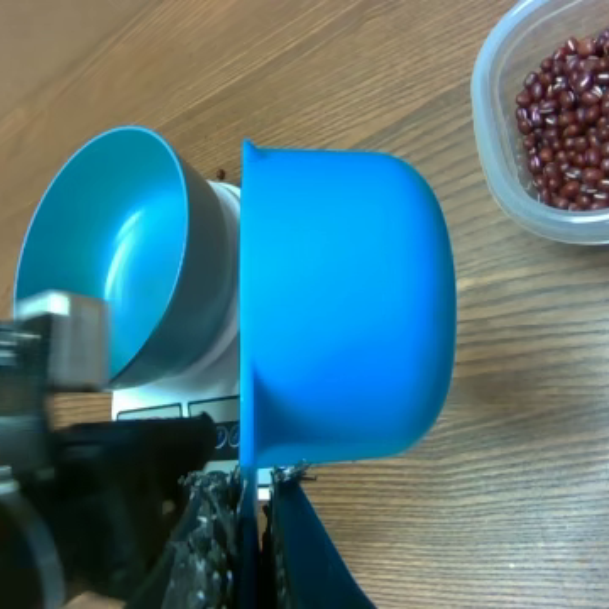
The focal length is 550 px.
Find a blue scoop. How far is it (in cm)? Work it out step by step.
Pixel: (347, 269)
Endpoints: (241, 304), (455, 304)
Span in the image = 455 - 241 = 214 px
Actual span ≈ 3.8 cm
Depth = focal length * actual span / span in the image = 550 * 3.8 / 214 = 9.8 cm
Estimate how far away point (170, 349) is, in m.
0.303
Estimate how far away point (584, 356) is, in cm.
25.3
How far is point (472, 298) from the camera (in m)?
0.290
